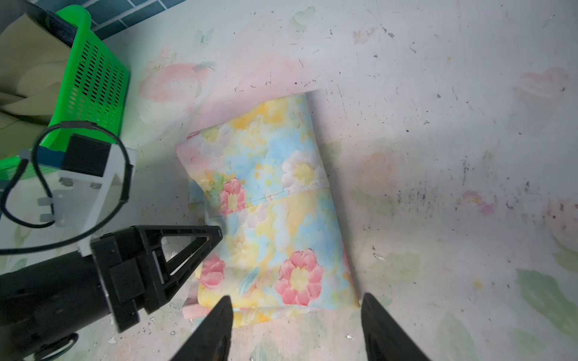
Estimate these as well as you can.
(1) Please determine whether pixel <159, 47> is closer to the camera than pixel <92, 107>.
A: No
B: Yes
Solution: A
(2) The basket at <93, 78> is it farther from camera than pixel <446, 164>?
A: Yes
B: No
Solution: A
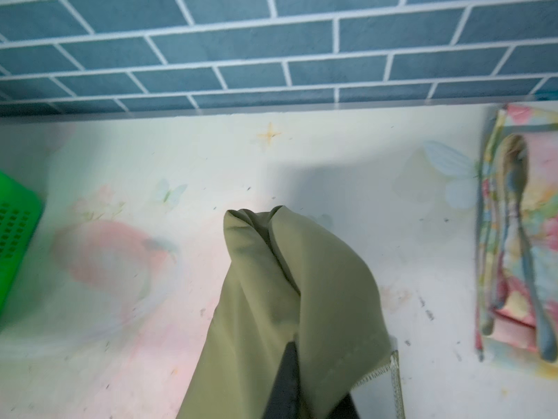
(3) Please determine whether pixel <551, 58> is closer to the camera than pixel <125, 61>.
A: Yes
B: No
Solution: A
(4) Pixel <107, 209> is it farther from camera than pixel <122, 344>?
A: No
B: Yes
Solution: B
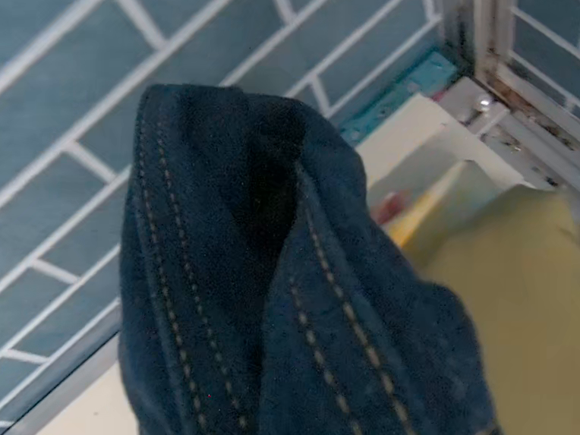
(5) Please determine whether pixel <531, 228> is closer to the camera than pixel <230, 71>.
A: Yes
B: No
Solution: A
(6) Pixel <121, 133> is it farther from camera than pixel <387, 63>?
A: No
B: Yes
Solution: A
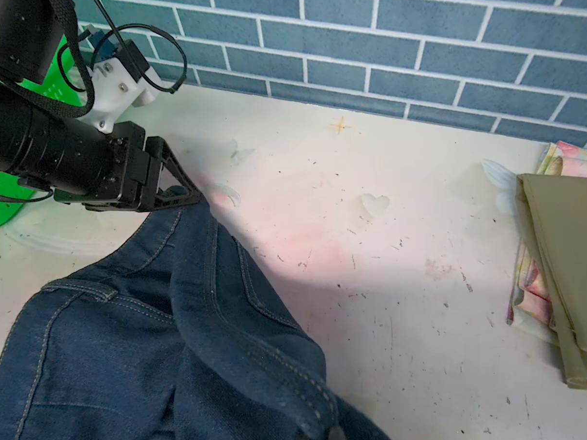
(7) Please determine whether pixel <219, 74> is closer to the camera than the denim skirt at <144, 356>.
A: No
B: Yes
Solution: A
(8) Pixel <295, 95> is it farther from camera than pixel <478, 68>?
A: No
B: Yes
Solution: B
